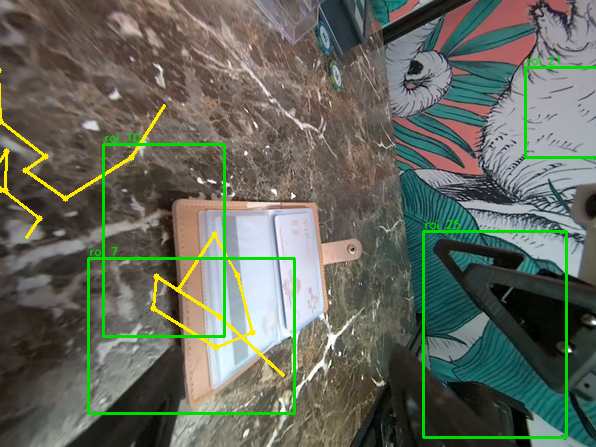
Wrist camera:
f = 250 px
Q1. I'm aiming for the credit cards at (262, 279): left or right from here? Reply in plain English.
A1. I'm going with left.

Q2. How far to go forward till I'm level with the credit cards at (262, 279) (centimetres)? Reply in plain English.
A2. Approx. 8.3 cm.

